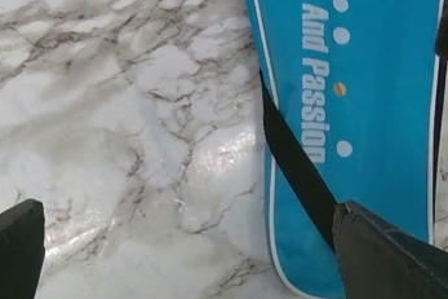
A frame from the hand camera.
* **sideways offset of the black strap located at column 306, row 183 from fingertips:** right: 65 mm
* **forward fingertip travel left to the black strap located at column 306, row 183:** 100 mm
